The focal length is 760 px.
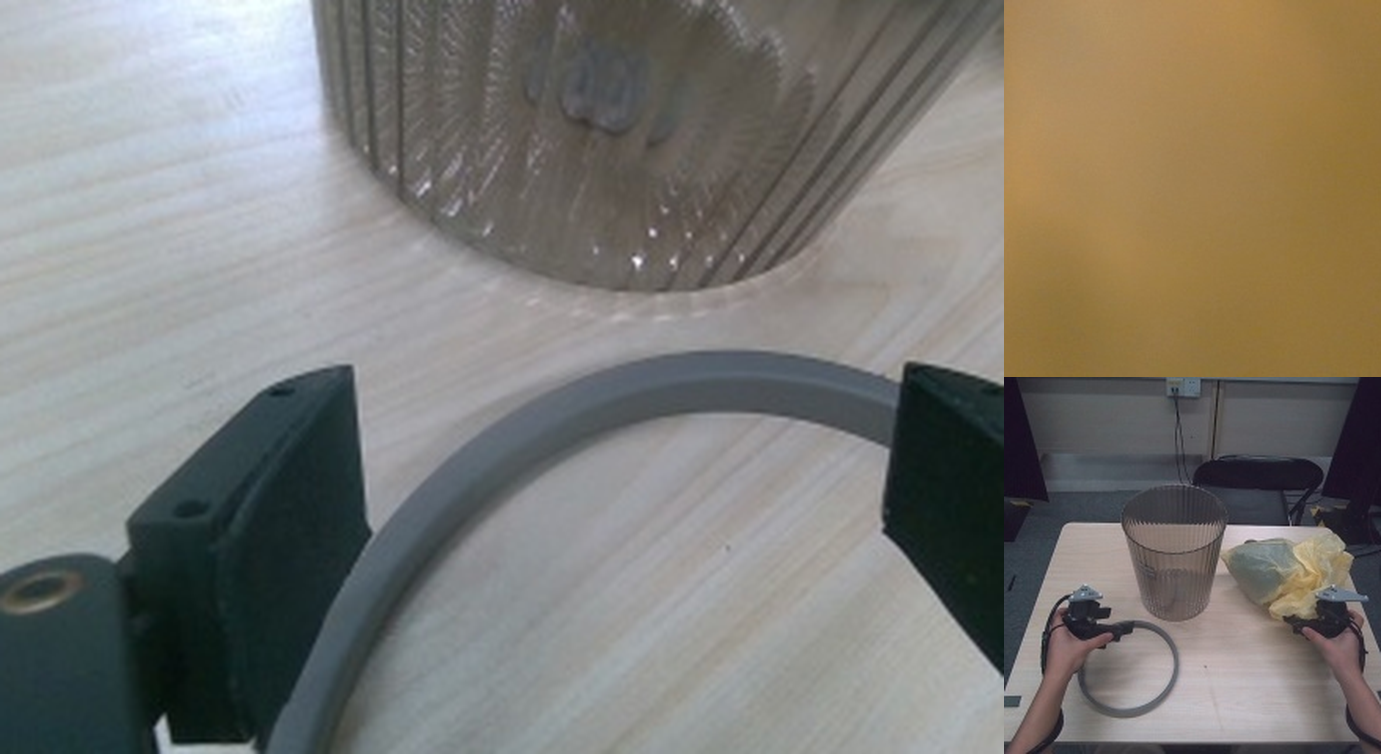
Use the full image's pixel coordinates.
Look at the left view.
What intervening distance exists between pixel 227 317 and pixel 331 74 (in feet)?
0.228

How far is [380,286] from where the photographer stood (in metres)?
0.190

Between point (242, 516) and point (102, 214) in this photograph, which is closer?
point (242, 516)

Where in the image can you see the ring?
[426, 523]

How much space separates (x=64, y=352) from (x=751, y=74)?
15.3cm

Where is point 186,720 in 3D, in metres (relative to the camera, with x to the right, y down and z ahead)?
(-0.029, 0.032, 0.072)

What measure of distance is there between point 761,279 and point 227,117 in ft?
0.516

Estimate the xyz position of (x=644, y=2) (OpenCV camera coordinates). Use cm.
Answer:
(2.4, -6.4, 12.5)

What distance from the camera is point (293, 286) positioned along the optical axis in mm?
186

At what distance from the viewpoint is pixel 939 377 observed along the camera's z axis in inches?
3.54

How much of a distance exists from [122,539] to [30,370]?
4.5 centimetres

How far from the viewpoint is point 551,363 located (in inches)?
7.32

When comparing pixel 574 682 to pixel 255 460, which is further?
pixel 574 682

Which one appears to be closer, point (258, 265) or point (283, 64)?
point (258, 265)

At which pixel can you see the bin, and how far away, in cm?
(616, 127), 15.0 cm

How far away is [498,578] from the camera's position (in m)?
0.156

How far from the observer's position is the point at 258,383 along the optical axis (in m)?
0.171

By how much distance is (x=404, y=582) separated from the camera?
0.151 m

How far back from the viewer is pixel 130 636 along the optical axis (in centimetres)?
6.1
